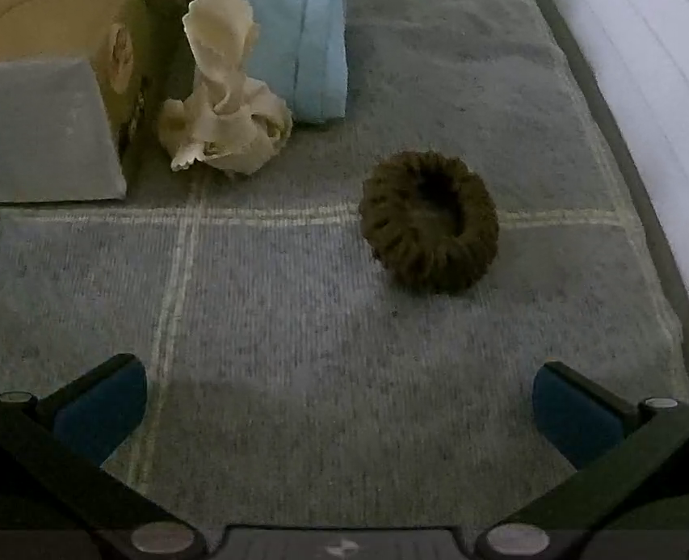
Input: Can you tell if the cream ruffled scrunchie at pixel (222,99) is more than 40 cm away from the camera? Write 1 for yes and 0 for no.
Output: 0
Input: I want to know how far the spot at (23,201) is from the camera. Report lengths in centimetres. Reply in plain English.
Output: Relative to the camera, the spot at (23,201) sits at a depth of 19.0 cm.
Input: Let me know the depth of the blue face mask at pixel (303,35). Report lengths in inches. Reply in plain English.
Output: Along the camera's viewing axis, the blue face mask at pixel (303,35) is 8.1 in out.
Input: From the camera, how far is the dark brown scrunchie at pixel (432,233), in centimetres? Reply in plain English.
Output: The estimated depth of the dark brown scrunchie at pixel (432,233) from the camera is 16.4 cm.
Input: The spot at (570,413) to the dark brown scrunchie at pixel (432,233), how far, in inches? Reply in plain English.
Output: The estimated distance from the dark brown scrunchie at pixel (432,233) to the spot at (570,413) is 2.6 in.
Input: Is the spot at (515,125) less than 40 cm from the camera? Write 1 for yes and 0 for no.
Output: 1
